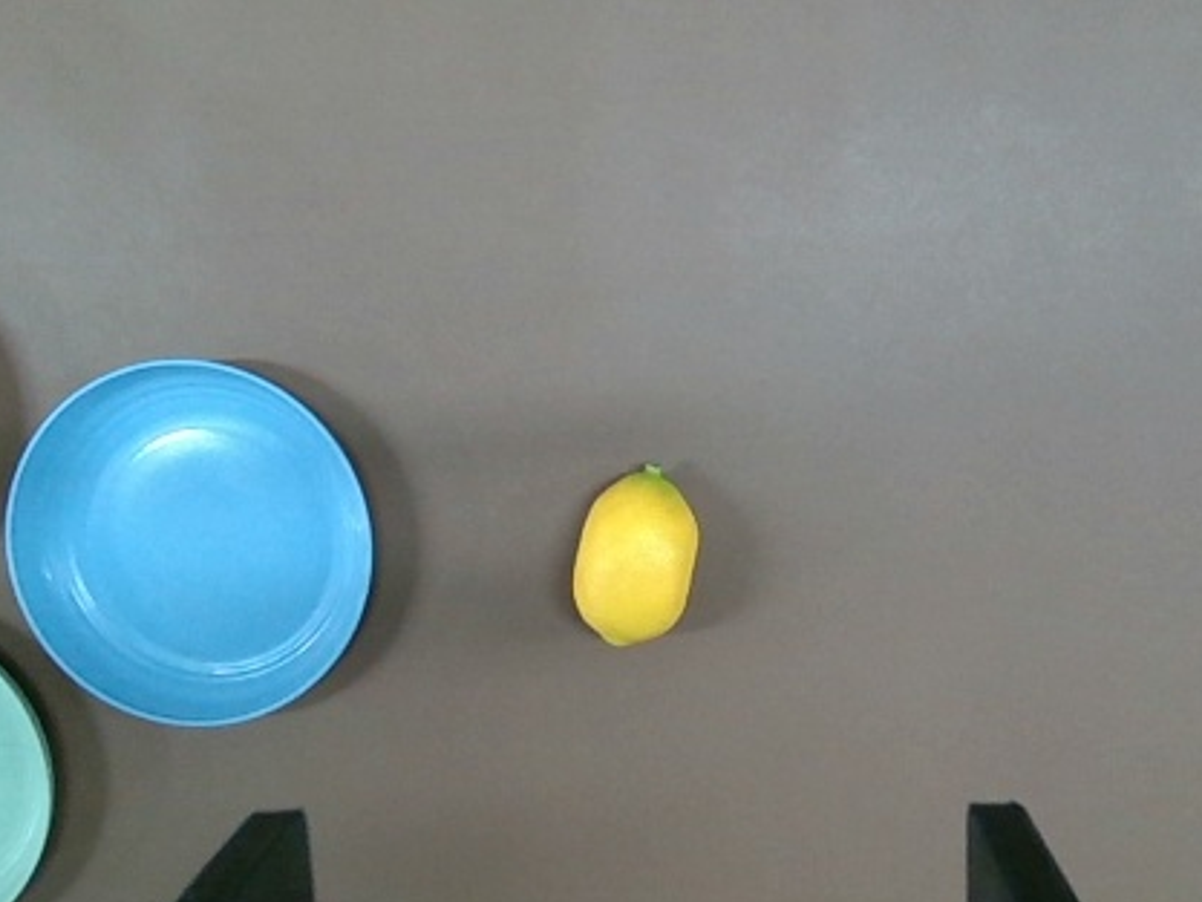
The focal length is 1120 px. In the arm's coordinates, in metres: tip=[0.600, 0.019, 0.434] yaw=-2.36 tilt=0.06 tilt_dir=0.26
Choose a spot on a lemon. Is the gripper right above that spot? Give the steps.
Lemon: pixel (635, 557)
Going straight down, the gripper lands at: (732, 457)
Offset right in the image ~ -0.046 m
Offset up in the image ~ -0.042 m
Image right, in the arm's axes = (cos(yaw), sin(yaw)) = (cos(-2.36), sin(-2.36)) = (-0.710, -0.704)
Image up, in the arm's axes = (-sin(yaw), cos(yaw)) = (0.704, -0.710)
Move = offset right * image right + offset up * image up = -0.046 * (-0.710, -0.704) + (-0.042) * (0.704, -0.710) = (0.003, 0.062) m
New position = tip + move = (0.600, 0.019) + (0.003, 0.062) = (0.603, 0.081) m
Length of the move = sqrt(0.003**2 + 0.062**2) = 0.062 m
Lined up (within 0.02 m)? 0.062 >= 0.02, so no
